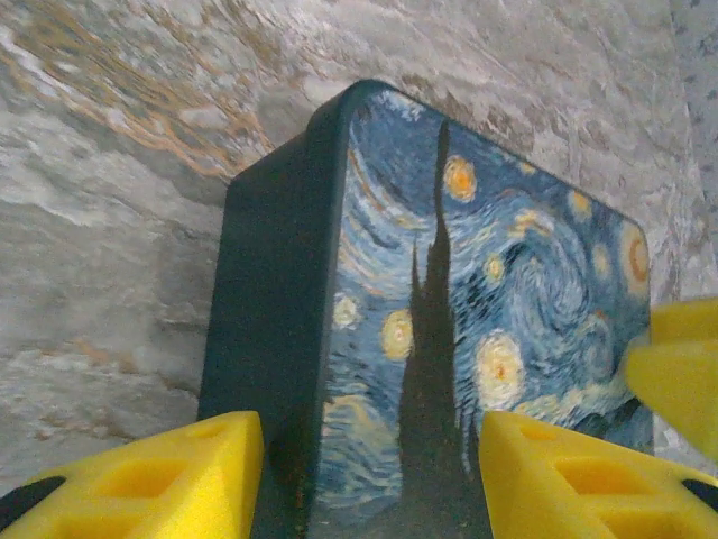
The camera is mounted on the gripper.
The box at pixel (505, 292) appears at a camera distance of 12.8 centimeters.
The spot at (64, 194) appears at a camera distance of 12.7 centimeters.
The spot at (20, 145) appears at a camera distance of 12.1 centimeters.
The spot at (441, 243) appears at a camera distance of 11.3 centimeters.
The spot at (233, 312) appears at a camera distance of 13.1 centimeters.
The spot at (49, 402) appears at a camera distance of 12.1 centimeters.
